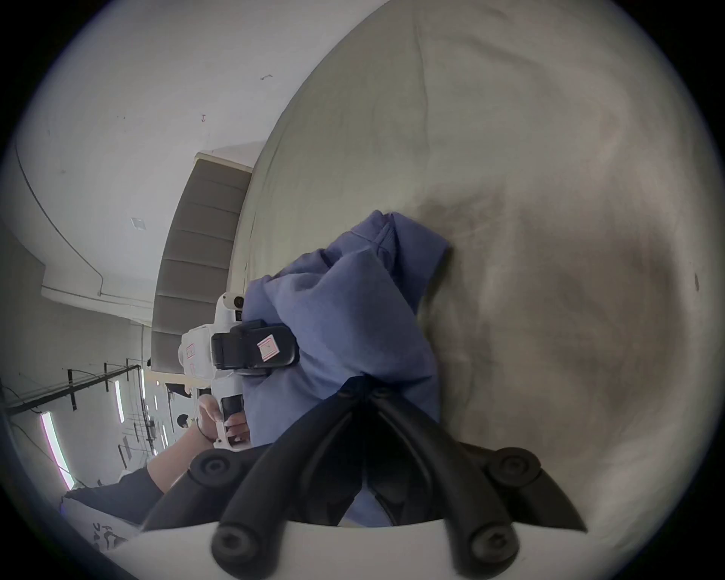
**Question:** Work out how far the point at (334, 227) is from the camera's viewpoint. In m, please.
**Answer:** 0.17m.

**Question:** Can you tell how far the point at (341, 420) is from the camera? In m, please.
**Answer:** Close to 0.07m.

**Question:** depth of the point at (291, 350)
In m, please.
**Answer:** Approximately 0.16m.

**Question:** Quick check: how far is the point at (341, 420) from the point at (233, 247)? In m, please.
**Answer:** approx 1.05m

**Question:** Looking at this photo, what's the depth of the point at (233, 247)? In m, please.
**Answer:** 0.89m from the camera.

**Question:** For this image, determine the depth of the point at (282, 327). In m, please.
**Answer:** Roughly 0.17m from the viewpoint.

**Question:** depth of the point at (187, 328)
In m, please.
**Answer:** That's 0.72m.

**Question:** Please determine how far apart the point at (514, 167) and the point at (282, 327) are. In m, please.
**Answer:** That's roughly 0.19m.

